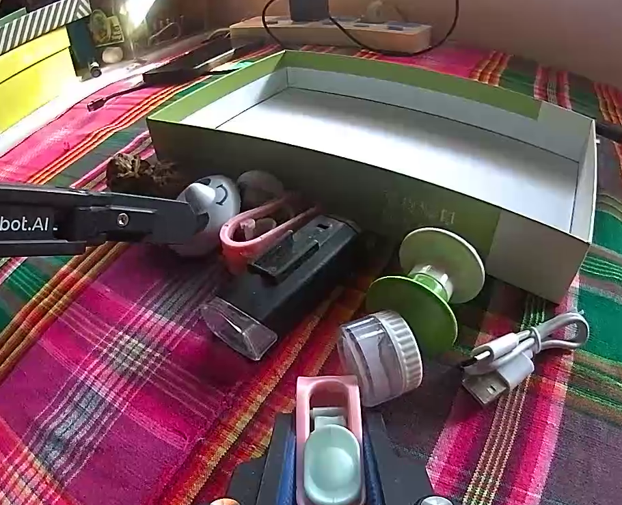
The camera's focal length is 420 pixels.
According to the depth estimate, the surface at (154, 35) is 56.8 cm from the camera.
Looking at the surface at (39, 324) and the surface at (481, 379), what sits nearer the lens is the surface at (481, 379).
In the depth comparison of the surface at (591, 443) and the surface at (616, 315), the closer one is the surface at (591, 443).
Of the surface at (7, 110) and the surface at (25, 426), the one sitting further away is the surface at (7, 110).
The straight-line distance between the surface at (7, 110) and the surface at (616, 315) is 62.3 cm.
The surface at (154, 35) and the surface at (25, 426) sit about 61.7 cm from each other.
